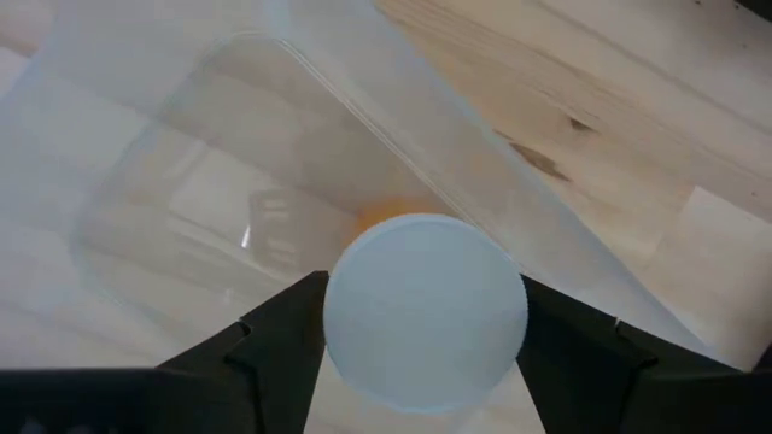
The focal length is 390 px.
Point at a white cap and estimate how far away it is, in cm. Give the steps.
Position in the image: (345, 322)
Opposite edges: (380, 397), (470, 225)
Apparent size = √((470 - 380)² + (397 - 225)²) = 194 px
Real size ≈ 4.1 cm
Distance from the camera = focal length · real size / apparent size = 390 · 4.1 / 194 = 8.2 cm
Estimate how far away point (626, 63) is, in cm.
14.6
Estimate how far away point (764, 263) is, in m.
0.16
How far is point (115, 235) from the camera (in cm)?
15.1
